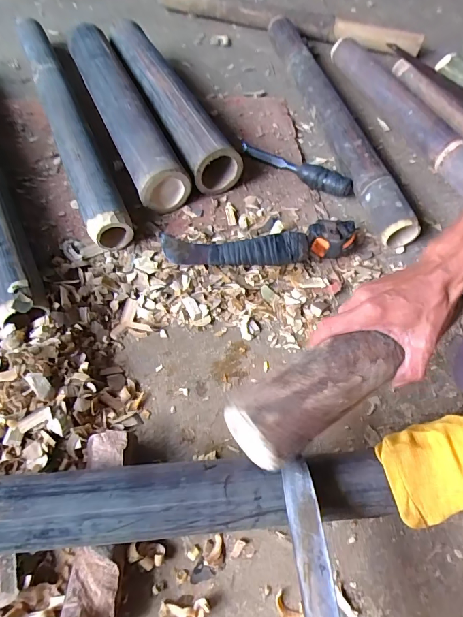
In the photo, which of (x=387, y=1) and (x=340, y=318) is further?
(x=387, y=1)

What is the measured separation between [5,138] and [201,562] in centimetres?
69.0

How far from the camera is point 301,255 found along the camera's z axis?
0.52 meters

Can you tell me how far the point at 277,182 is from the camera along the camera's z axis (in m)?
0.64

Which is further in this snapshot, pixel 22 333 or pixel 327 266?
pixel 327 266

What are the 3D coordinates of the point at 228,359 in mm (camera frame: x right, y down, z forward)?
(-4, 63, 485)

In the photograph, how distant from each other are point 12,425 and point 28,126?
21.93 inches

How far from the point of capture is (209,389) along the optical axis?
1.517ft

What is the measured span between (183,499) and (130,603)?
0.12 metres

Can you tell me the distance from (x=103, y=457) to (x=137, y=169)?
38.9 centimetres

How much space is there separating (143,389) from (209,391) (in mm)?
78

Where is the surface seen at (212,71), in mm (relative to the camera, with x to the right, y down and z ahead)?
(-39, -497, 815)

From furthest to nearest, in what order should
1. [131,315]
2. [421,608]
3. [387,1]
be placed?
1. [387,1]
2. [131,315]
3. [421,608]

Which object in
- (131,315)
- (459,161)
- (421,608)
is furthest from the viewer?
(459,161)

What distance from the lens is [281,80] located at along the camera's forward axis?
814mm

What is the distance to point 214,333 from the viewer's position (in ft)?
1.64

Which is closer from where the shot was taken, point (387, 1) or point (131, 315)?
point (131, 315)

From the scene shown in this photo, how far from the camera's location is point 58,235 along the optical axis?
55.3 cm

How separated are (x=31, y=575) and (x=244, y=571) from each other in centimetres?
19.1

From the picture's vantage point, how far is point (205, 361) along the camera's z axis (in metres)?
0.48

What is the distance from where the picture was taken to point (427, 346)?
1.087ft

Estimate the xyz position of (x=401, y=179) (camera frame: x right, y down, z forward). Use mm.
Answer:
(292, -222, 667)

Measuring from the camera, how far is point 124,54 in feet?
2.42
